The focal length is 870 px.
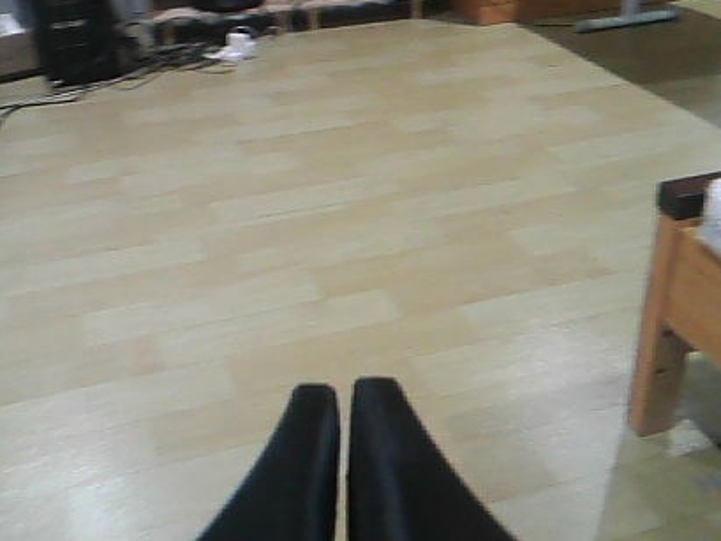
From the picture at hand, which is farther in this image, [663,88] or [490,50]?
[490,50]

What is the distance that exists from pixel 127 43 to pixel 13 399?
2.018 metres

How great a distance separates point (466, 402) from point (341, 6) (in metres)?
2.497

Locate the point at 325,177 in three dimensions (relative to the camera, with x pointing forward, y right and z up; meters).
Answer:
(2.279, -0.092, 0.245)

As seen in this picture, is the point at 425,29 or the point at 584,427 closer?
the point at 584,427

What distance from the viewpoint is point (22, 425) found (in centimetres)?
147.7

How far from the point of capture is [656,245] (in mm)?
1269

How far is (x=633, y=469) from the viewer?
1370 mm

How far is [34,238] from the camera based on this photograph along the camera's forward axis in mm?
2034

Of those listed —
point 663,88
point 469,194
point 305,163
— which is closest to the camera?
point 469,194

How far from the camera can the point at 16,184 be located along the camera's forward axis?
7.506 ft

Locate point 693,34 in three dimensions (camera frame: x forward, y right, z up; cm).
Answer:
(328.4, 125.4, 89.1)

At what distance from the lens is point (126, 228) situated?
2.068m

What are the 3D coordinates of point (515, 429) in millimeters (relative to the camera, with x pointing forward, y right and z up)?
(1449, 254, -259)

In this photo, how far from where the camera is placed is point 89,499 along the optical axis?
1331 millimetres

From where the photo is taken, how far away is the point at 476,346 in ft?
5.390

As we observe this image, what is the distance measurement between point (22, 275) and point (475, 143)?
125.5cm

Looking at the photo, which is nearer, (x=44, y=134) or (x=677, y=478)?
(x=677, y=478)

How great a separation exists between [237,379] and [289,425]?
1.492 m

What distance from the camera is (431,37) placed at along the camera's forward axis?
10.953 feet

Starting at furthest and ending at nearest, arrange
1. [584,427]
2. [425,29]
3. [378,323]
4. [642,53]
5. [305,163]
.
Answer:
[425,29], [642,53], [305,163], [378,323], [584,427]

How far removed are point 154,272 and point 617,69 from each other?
1834 mm

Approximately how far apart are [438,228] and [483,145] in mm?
506
